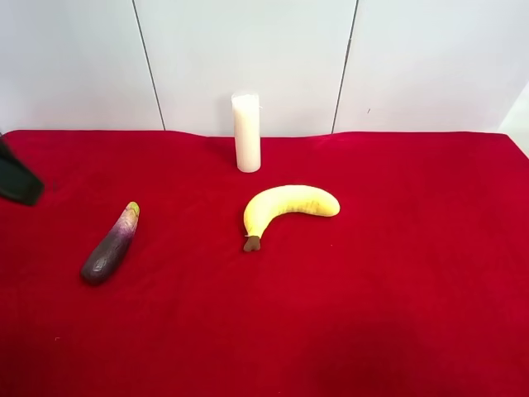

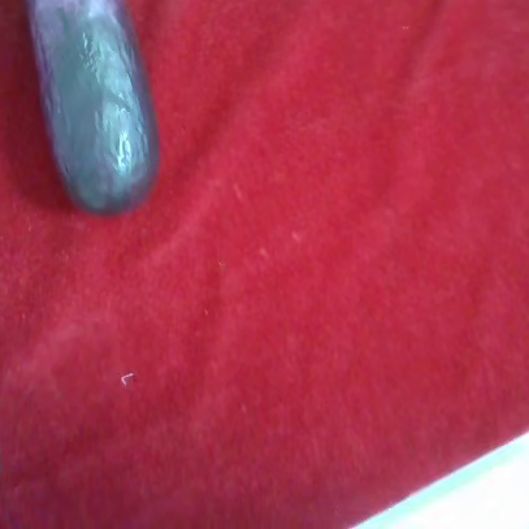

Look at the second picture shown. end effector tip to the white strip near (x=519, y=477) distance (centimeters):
30.4
